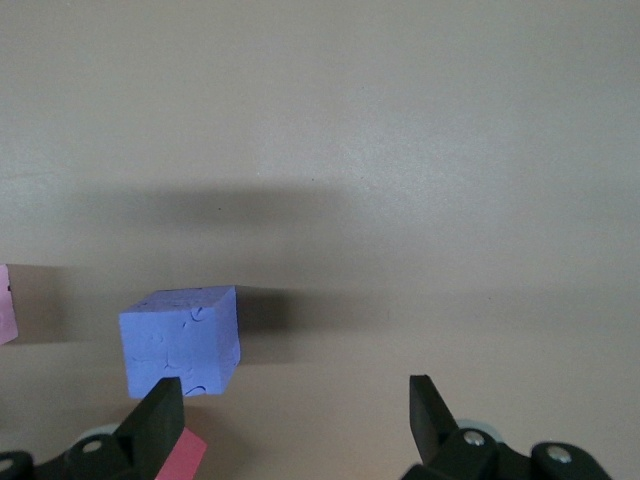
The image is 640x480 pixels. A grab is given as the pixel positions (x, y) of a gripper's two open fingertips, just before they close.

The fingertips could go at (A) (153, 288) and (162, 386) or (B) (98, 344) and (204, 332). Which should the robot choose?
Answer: A

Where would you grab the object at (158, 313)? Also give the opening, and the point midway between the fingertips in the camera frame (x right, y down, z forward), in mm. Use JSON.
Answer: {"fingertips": [[170, 386], [187, 282]], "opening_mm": 80, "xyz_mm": [-104, 68, 279]}

